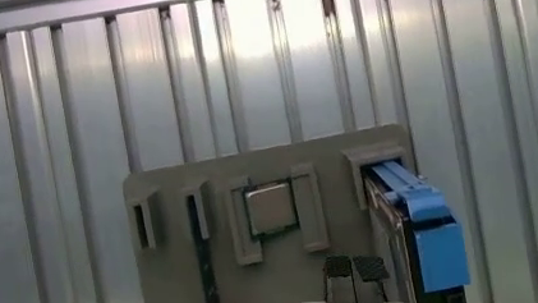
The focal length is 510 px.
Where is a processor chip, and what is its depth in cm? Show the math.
Position in the image: (271, 209)
Edges: (266, 185), (275, 232)
Span in the image = sqrt((275 - 266)**2 + (232 - 185)**2) = 48 px
True span ~ 3.4 cm
Depth = focal length * true span / span in the image = 510 * 3.4 / 48 = 36.1 cm
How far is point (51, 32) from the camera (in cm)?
37.1
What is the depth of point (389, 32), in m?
0.383
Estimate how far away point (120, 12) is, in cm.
37.4
